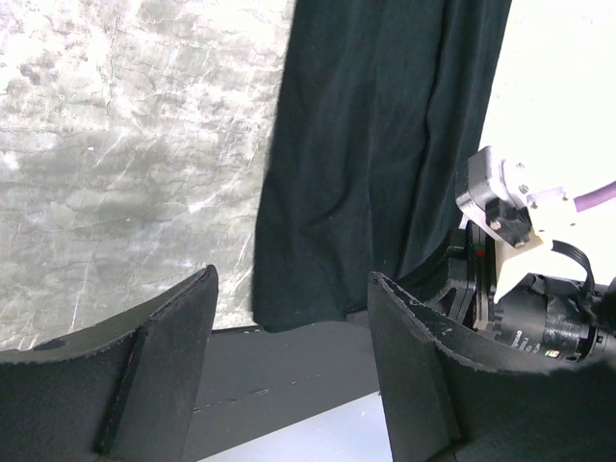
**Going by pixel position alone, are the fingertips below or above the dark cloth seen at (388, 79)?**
Below.

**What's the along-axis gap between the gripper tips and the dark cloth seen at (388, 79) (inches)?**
Roughly 8.8 inches.

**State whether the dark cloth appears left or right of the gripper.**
Right.

